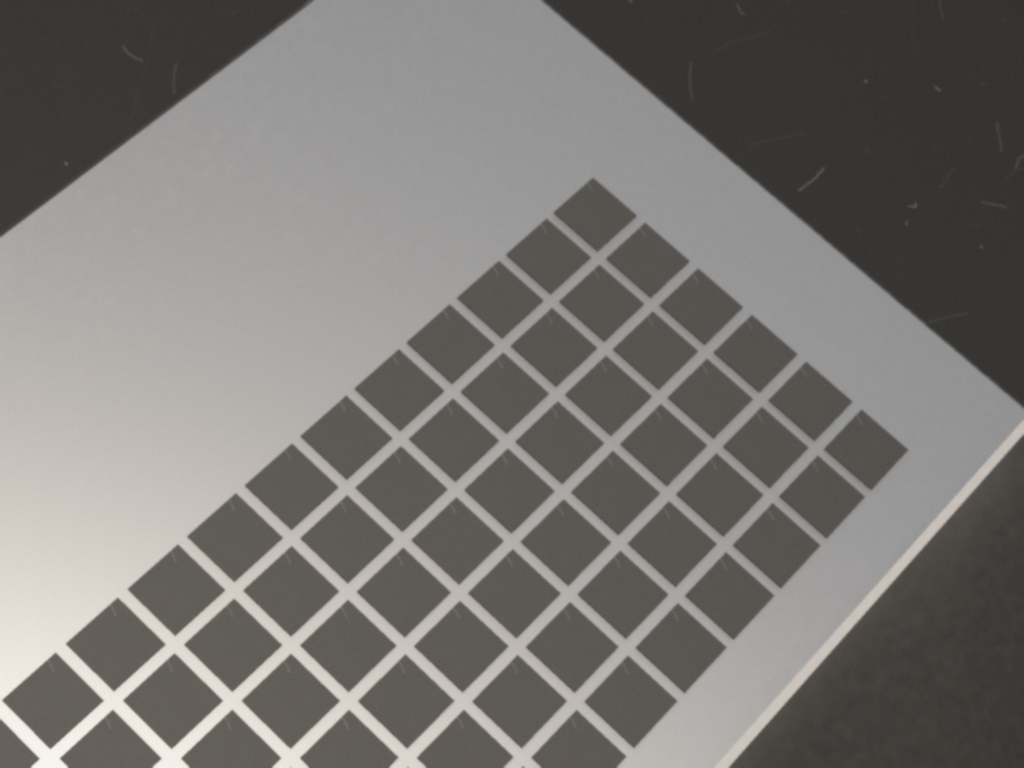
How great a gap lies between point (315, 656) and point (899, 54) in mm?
259

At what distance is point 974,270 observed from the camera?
54.8cm

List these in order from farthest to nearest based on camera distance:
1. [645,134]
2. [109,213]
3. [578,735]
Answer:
[645,134]
[109,213]
[578,735]

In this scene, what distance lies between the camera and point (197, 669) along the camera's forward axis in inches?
17.76

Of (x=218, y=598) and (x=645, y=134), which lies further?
(x=645, y=134)

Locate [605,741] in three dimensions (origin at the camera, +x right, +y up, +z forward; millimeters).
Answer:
(22, -84, 458)

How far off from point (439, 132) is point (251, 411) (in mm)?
98

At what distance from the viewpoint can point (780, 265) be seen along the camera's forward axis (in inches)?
20.65

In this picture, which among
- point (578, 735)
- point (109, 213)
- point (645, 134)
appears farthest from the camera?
point (645, 134)

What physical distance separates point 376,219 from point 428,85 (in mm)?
46

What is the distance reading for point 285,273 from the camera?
0.500 m

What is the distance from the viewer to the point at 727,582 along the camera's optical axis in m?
0.481

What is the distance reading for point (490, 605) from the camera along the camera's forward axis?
0.468 meters

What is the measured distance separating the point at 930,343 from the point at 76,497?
0.226 metres

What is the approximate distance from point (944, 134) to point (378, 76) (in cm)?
16.7

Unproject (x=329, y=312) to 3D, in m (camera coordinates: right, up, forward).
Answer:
(-0.047, 0.018, 0.497)

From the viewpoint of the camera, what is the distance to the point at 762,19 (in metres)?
0.575

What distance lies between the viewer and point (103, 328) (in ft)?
1.591

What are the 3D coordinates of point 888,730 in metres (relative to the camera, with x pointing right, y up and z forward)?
(0.077, -0.071, 0.400)

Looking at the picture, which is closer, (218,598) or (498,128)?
(218,598)

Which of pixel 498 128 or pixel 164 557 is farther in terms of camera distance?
pixel 498 128

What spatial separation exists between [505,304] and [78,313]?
0.108m

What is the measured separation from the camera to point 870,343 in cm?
51.8
